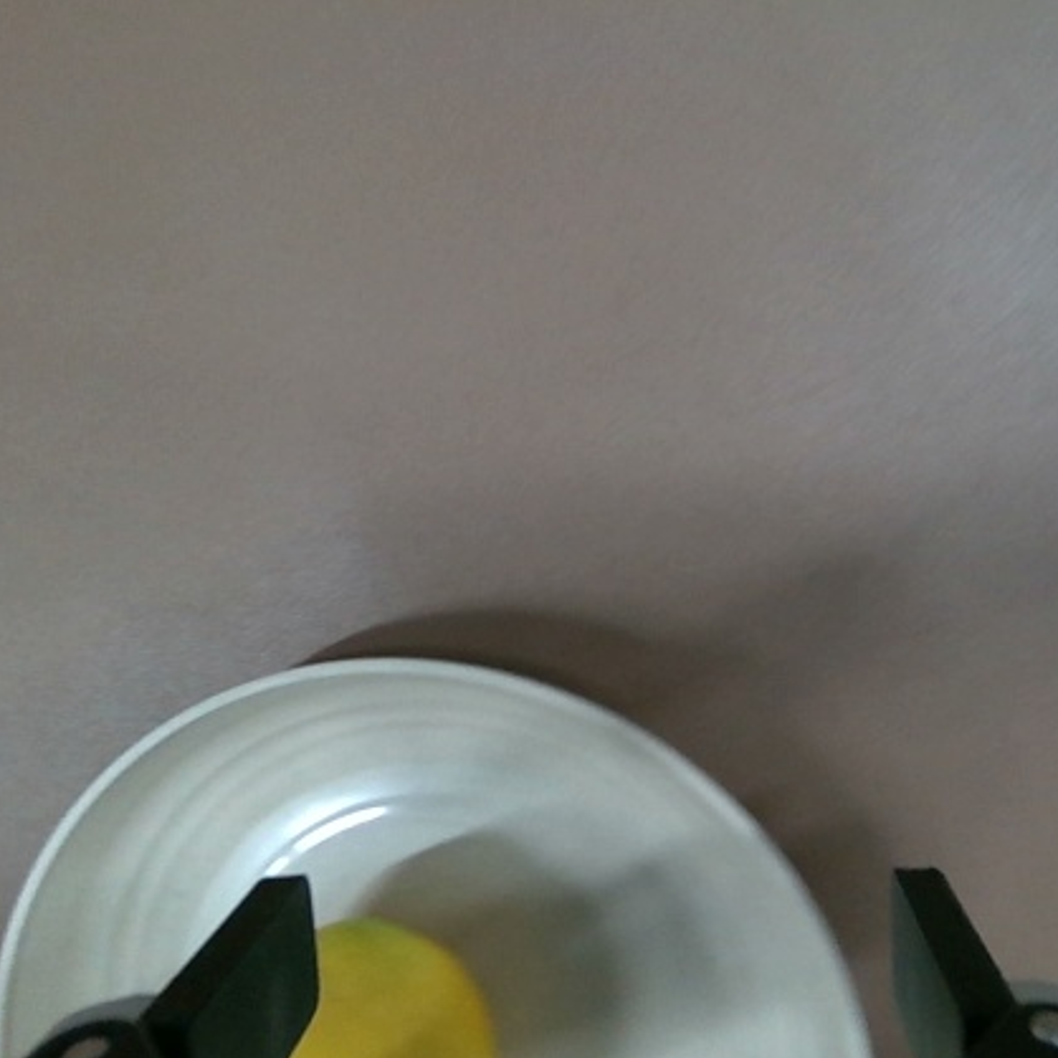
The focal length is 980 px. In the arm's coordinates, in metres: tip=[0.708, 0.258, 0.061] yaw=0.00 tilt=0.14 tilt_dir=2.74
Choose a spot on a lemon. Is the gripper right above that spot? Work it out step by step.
Lemon: at (393, 1056)
Going straight down, the gripper lands at: (651, 780)
Gap right in the image ≈ -0.047 m
Gap up in the image ≈ -0.046 m
Image right, in the arm's axes = (cos(yaw), sin(yaw)) = (cos(0.00), sin(0.00)) = (1.000, 0.000)
Image up, in the arm's axes = (-sin(yaw), cos(yaw)) = (0.000, 1.000)
Move = gap right × image right + gap up × image up = -0.047 × (1.000, 0.000) + (-0.046) × (0.000, 1.000) = (-0.047, -0.046) m
Target = tip + move = (0.708, 0.258) + (-0.047, -0.046) = (0.661, 0.212) m
Distance to move = √((-0.047)² + (-0.046)²) = 0.066 m
Lined up (within 0.02 m)? 0.066 ≥ 0.02, so no
